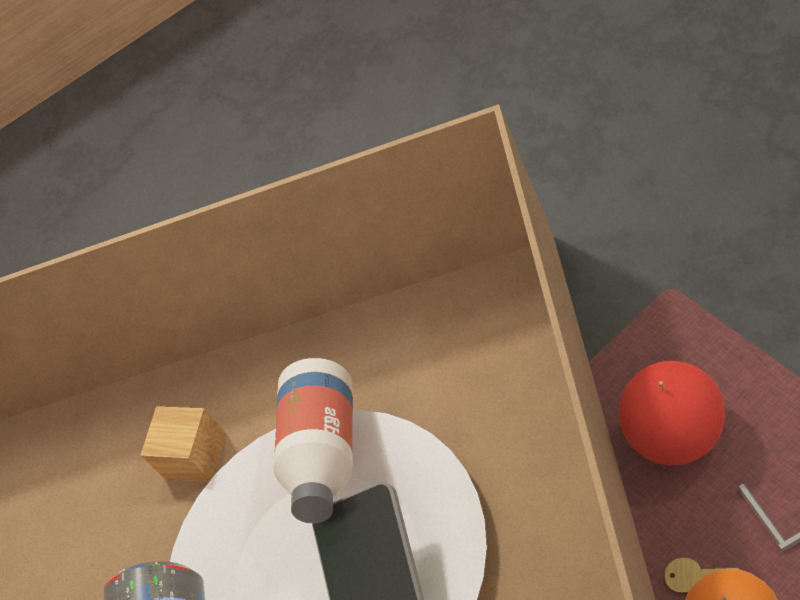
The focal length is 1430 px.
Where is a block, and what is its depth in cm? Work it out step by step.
Location: (183, 444)
Edges: (148, 432), (219, 453)
Apparent size = √((219 - 148)² + (453 - 432)²) = 74 px
Actual size ≈ 5.9 cm
Distance = focal length · actual size / apparent size = 1430 · 5.9 / 74 = 114.0 cm
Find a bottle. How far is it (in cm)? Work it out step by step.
Location: (314, 436)
Edges: (275, 441), (352, 441)
Apparent size = 352 - 275 = 77 px
Actual size ≈ 5.6 cm
Distance = focal length · actual size / apparent size = 1430 · 5.6 / 77 = 104.0 cm
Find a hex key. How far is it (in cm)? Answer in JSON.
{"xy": [767, 521], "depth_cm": 97.6}
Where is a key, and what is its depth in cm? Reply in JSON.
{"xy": [685, 574], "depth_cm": 97.6}
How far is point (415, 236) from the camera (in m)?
1.136
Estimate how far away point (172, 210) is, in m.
1.327
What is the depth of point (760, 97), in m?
1.179
